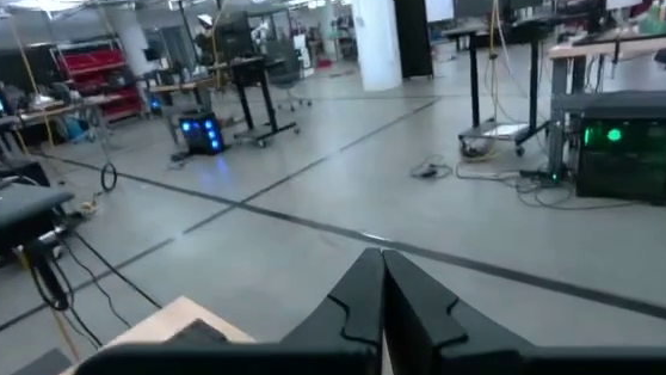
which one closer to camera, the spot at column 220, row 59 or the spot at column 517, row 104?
spot at column 517, row 104

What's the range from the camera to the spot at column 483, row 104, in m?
4.16

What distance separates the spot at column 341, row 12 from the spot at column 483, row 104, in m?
3.41

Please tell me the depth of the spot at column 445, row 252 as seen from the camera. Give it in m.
2.05

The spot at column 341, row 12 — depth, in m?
6.51

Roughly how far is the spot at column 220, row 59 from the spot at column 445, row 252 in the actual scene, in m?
3.69

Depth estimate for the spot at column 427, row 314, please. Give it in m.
0.07

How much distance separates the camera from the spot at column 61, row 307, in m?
1.08

